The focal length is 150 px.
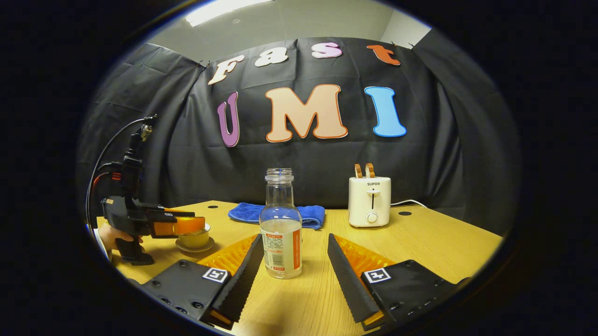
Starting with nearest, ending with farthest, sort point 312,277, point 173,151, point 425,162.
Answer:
point 312,277 → point 425,162 → point 173,151

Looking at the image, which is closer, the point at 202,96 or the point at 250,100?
the point at 250,100

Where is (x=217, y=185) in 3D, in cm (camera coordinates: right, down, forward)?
(-46.8, 8.3, 75.3)

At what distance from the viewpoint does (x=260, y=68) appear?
0.678 metres

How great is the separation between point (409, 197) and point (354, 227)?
33.5 cm

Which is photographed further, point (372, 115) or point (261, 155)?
point (261, 155)

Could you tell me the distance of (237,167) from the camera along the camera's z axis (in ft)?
2.323

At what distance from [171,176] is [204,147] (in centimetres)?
36.7

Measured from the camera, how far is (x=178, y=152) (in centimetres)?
77.0

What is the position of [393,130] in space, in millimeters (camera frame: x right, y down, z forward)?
(373, -189, 489)

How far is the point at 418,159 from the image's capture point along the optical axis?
1.524 feet

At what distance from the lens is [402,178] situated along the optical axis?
1.630 ft

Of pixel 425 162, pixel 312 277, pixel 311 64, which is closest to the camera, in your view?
pixel 312 277

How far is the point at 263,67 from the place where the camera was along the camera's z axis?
2.208ft

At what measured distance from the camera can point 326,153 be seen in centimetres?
58.0

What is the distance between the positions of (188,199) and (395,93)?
1.351m

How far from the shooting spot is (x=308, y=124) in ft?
1.923

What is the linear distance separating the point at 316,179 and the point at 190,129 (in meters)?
0.903

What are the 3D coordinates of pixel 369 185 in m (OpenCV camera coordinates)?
(0.177, 0.040, 0.345)

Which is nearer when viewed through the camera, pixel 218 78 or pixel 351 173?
pixel 351 173

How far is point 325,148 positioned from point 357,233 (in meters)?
0.381

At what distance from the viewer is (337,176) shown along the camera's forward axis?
0.577m

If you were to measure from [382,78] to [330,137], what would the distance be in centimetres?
44.3
